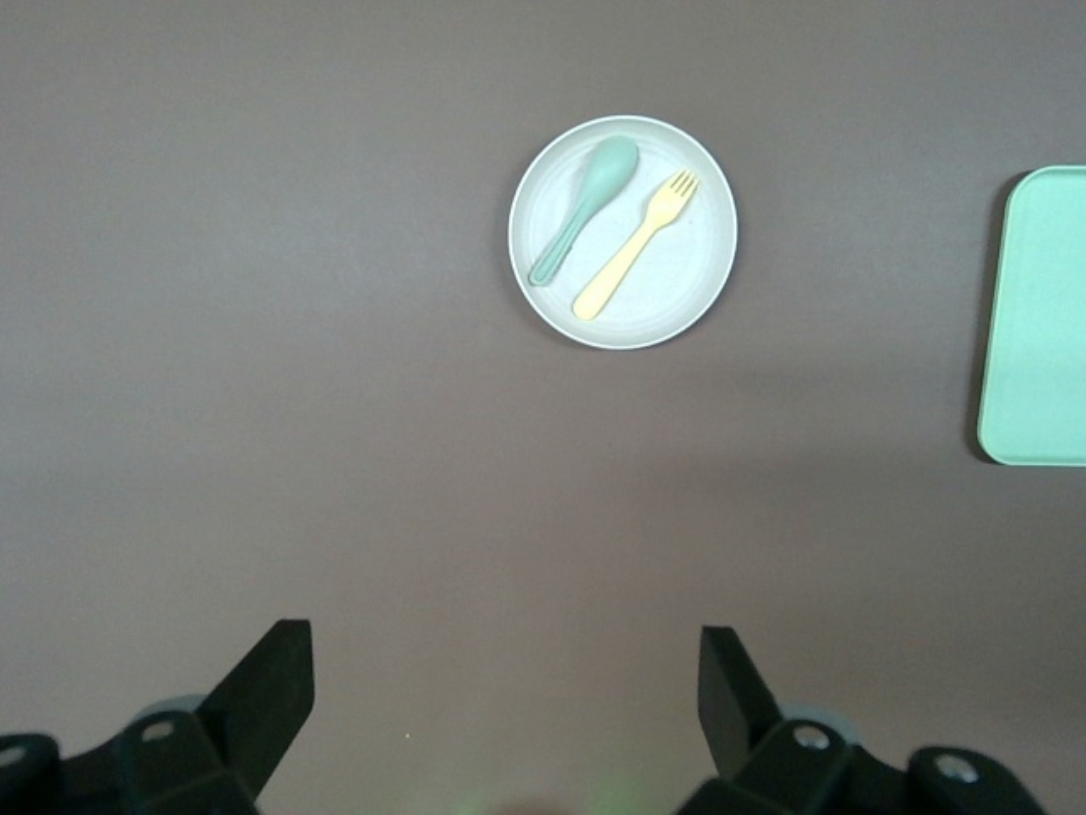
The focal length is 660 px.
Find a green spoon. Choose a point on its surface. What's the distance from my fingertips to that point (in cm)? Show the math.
Where the fingertips would meet: pixel (507, 663), depth ~ 16.4 cm
Green spoon: pixel (581, 211), depth ~ 58.2 cm
Forward = object depth - fingertip depth = 58.2 - 16.4 = 41.8 cm
Right of the fingertips ~ 3.9 cm
Down from the fingertips ~ -24.2 cm
Total distance = sqrt(forward**2 + right**2 + down**2) = sqrt(41.8**2 + 3.9**2 + (-24.2)**2) = 48.5 cm
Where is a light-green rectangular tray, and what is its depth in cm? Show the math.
Location: (1039, 313)
Edges: (1030, 174), (1030, 466)
Size in pixels = 466 - 174 = 292 px
Actual size ~ 26.2 cm
Depth = focal length * actual size / size in pixels = 660 * 26.2 / 292 = 59.2 cm
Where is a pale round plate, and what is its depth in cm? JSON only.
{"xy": [679, 281], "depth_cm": 59.7}
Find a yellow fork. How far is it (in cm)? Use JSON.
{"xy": [632, 250], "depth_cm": 59.1}
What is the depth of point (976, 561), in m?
0.631
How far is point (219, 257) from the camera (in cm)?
61.1
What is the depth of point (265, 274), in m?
0.612
